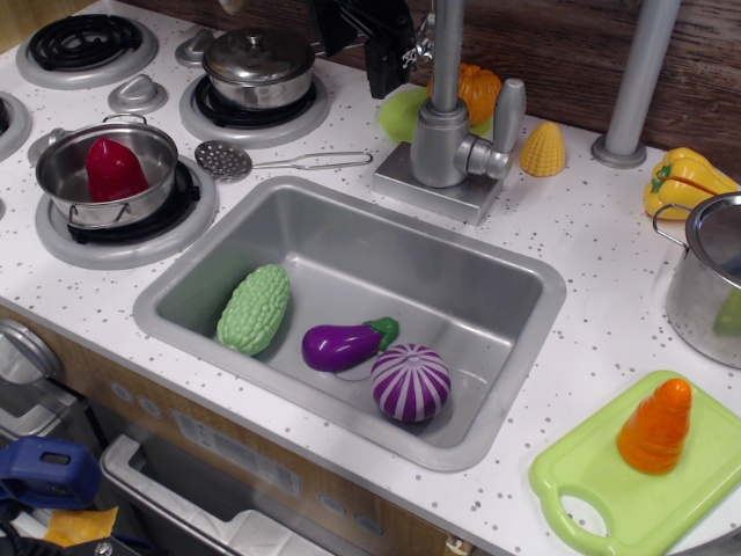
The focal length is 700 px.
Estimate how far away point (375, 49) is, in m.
0.418
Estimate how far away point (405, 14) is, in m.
0.405
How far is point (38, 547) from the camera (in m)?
0.263
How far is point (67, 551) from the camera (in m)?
0.261
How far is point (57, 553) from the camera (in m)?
0.261
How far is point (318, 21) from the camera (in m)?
0.461
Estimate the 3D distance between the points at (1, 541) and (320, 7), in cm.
34.9
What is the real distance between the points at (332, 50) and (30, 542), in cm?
35.4
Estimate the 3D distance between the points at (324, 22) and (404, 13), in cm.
7.9
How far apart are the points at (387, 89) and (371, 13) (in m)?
0.055
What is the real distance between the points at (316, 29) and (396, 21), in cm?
8.9
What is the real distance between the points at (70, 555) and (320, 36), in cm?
35.1
